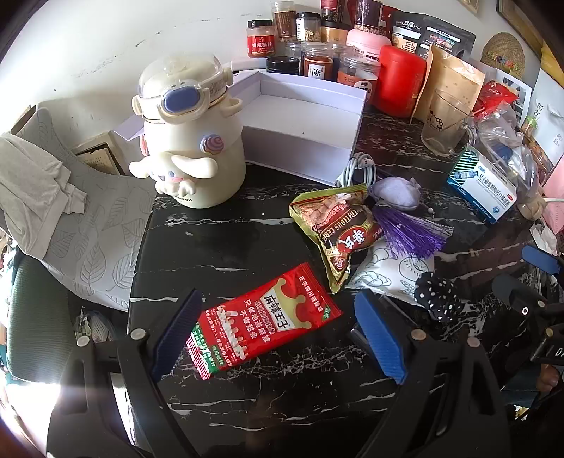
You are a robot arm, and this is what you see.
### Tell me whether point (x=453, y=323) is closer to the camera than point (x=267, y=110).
Yes.

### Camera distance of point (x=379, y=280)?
I'd estimate 19.2 cm.

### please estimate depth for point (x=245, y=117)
39.4 cm.

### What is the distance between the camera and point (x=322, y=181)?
Roughly 29.8 cm from the viewpoint.

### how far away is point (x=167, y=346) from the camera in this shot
Estimated at 6.8 cm.

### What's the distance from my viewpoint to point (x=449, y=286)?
I'd estimate 13.7 cm.

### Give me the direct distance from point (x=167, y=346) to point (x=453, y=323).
Looks like 21.6 cm.

